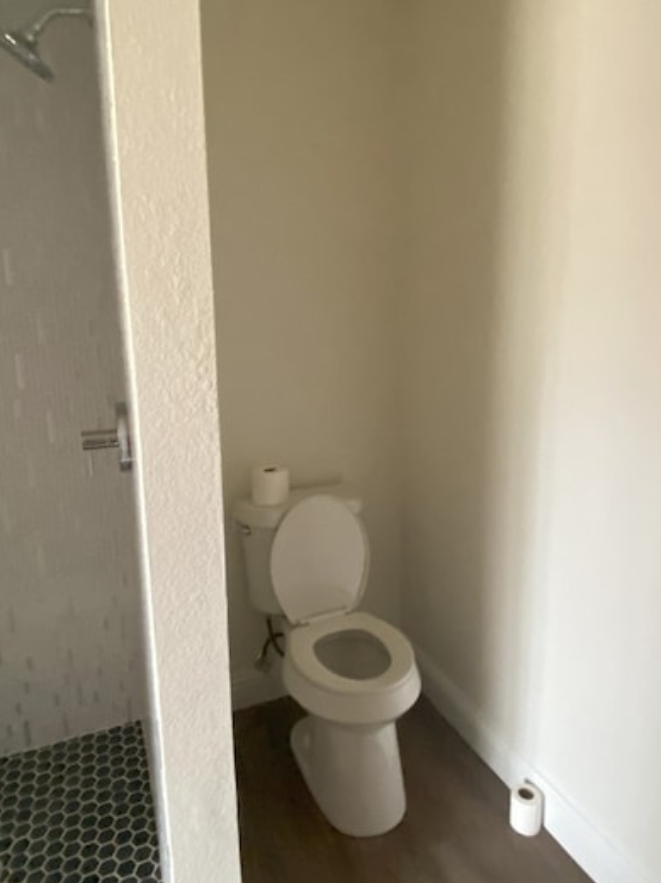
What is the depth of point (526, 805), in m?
1.80
